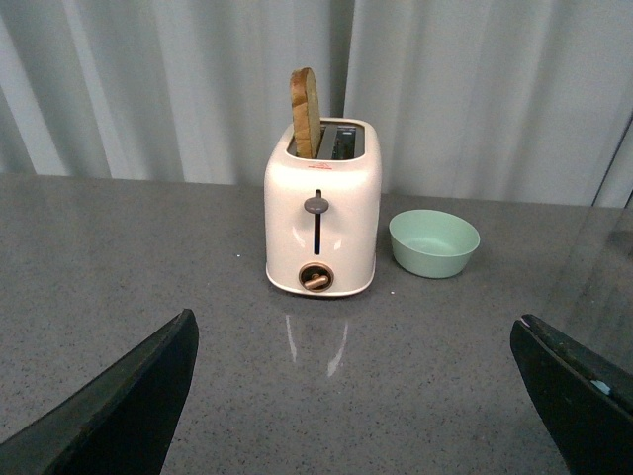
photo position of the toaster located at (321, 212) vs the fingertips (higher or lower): Higher.
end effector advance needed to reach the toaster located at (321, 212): 0.267 meters.
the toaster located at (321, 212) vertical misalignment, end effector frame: Down by 0.095 meters.
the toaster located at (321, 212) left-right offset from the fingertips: Left by 0.003 meters.
